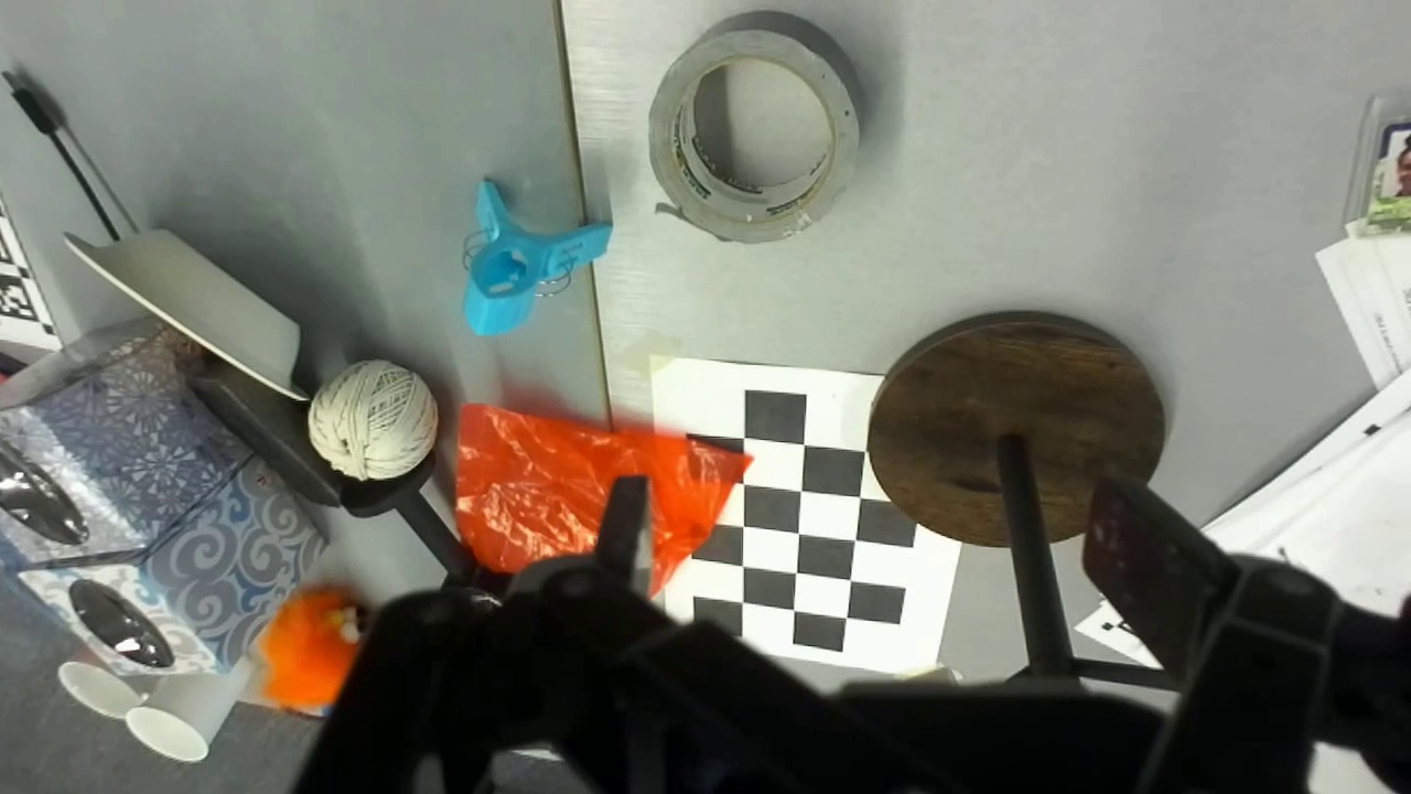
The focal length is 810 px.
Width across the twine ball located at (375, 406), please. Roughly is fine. To grasp the twine ball located at (375, 406), the gripper must open about 8 cm.
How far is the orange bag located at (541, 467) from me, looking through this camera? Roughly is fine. The image puts the orange bag located at (541, 467) at a depth of 56 cm.
